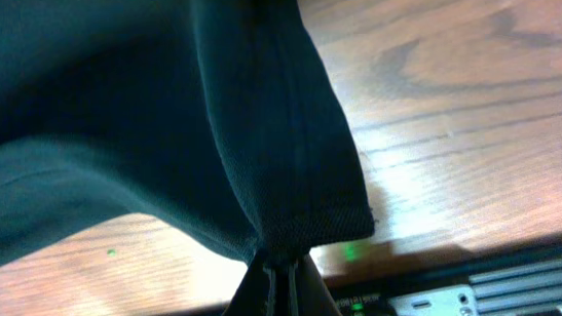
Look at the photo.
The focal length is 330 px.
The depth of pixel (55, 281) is 14.2 inches.
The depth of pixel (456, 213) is 11.0 inches.
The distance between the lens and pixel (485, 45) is 8.5 inches.
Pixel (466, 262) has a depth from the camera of 11.9 inches.
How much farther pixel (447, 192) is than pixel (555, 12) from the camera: 2.7 inches.
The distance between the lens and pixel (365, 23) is 8.5 inches.
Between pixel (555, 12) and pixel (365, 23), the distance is 4.6 inches.
